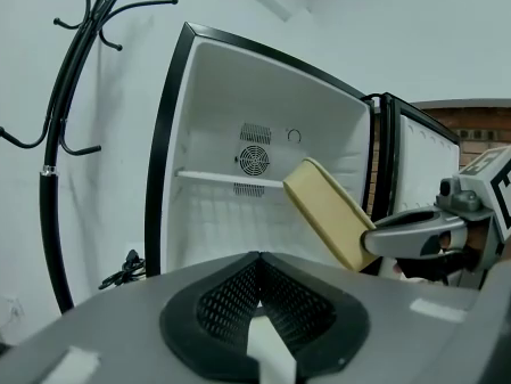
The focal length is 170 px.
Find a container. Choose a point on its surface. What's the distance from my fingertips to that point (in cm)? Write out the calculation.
Where the fingertips would meet: at (269, 250), depth ≈ 11.0 cm
Container: at (330, 215), depth ≈ 18.0 cm
Forward = object depth − fingertip depth = 18.0 − 11.0 = 7.0 cm
Right of the fingertips ≈ 7.3 cm
Down from the fingertips ≈ -0.3 cm
Total distance = √(forward² + right² + down²) = √(7.0² + 7.3² + (-0.3)²) = 10.1 cm
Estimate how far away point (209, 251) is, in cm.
41.3
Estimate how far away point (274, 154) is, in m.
0.477
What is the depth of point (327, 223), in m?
0.179
